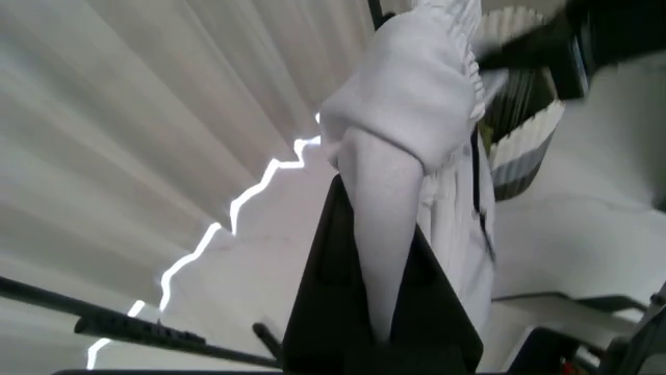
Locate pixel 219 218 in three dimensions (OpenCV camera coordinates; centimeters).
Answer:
(-46.6, 12.1, 140.9)

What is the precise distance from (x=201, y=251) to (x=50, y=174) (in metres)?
0.622

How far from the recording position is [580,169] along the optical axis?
44.00 inches

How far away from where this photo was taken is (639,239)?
965mm

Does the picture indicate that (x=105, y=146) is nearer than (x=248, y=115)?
Yes

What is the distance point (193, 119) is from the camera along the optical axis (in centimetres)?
114.6

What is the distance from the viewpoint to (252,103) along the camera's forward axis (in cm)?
127.0

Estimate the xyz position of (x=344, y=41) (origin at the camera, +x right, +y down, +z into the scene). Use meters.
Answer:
(0.061, -0.638, 1.452)

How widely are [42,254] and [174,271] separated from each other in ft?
1.575

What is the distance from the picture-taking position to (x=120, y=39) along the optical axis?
890 millimetres

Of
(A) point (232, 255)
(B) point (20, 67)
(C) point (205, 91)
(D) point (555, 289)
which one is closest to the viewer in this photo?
(B) point (20, 67)

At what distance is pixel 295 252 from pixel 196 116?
0.604m

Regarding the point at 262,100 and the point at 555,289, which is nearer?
the point at 555,289

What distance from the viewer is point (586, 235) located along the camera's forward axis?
1011 millimetres

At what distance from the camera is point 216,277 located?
133.7cm

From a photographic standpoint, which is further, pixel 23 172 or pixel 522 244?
pixel 522 244

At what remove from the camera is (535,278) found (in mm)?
996

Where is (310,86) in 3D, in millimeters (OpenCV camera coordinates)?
(-86, -434, 1435)

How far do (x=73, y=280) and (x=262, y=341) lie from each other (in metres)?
0.638

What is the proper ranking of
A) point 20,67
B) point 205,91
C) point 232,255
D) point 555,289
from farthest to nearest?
point 232,255, point 205,91, point 555,289, point 20,67

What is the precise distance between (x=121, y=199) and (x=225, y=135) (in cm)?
41.0

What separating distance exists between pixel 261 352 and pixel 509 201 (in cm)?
97.8

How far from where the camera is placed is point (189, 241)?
139.0 centimetres
